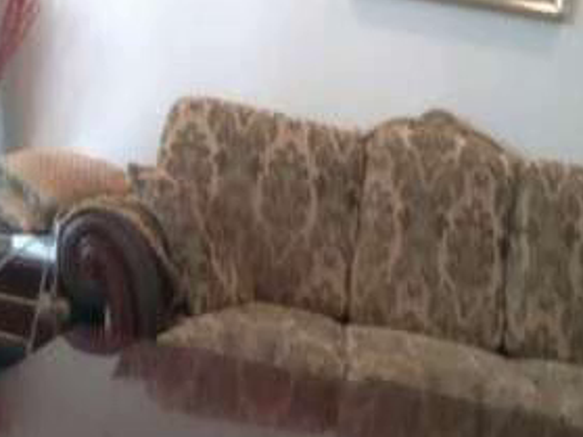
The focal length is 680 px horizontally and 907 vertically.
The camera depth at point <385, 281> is 8.0 ft.
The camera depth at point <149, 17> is 9.2 ft.
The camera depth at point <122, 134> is 9.3 ft.
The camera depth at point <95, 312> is 6.4 ft.
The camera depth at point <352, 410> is 4.4 ft.
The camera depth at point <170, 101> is 9.3 ft.
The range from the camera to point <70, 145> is 9.3 ft.
